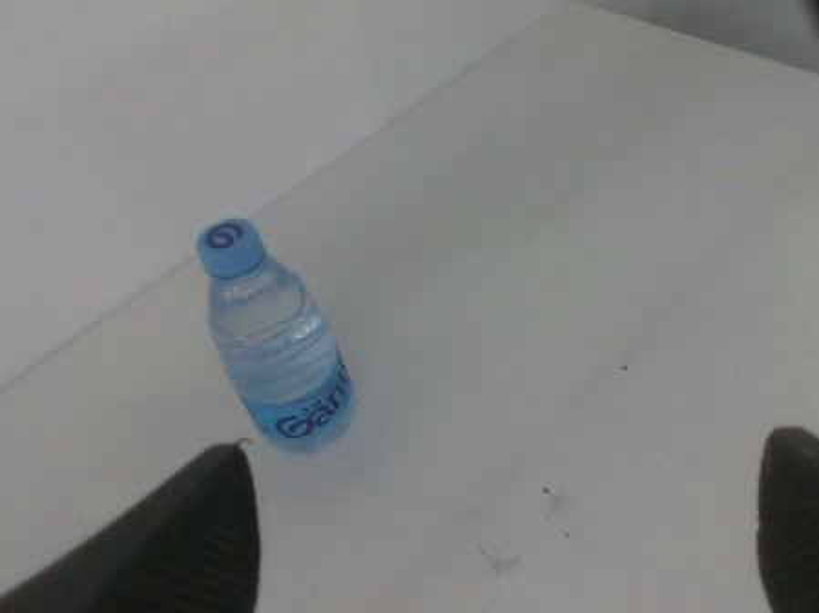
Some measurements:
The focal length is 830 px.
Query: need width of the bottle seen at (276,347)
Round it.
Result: about 6 cm
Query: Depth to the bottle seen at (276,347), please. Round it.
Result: about 44 cm
